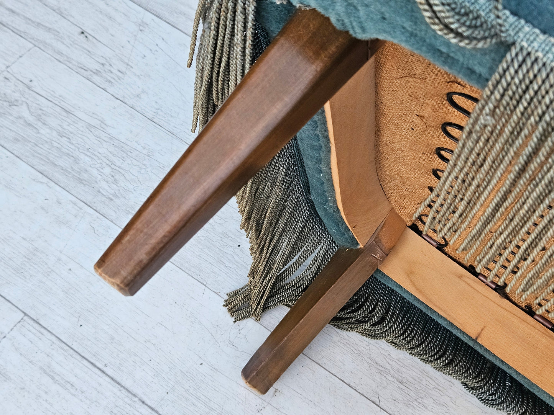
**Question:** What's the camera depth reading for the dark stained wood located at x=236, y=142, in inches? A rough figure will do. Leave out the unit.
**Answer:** 17

